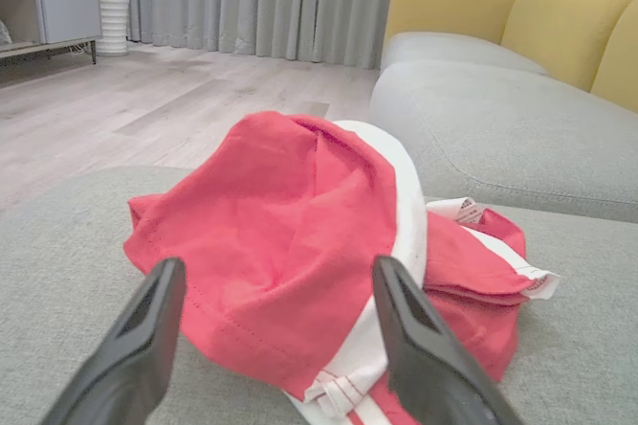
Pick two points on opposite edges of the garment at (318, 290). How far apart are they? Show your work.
Physical span: about 12.5 cm
Edge pixels: (249, 376), (415, 173)
Apparent span = sqrt((415 - 249)^2 + (376 - 173)^2) = 262 px
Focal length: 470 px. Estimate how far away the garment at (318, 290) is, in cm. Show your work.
Depth = focal length * physical span / apparent span = 470 * 12.5 / 262 = 22.4 cm
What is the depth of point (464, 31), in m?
2.562
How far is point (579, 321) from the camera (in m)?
0.271
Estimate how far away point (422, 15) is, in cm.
262.4
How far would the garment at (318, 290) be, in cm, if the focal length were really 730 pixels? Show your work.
Depth = focal length * physical span / apparent span = 730 * 12.5 / 262 = 34.8 cm
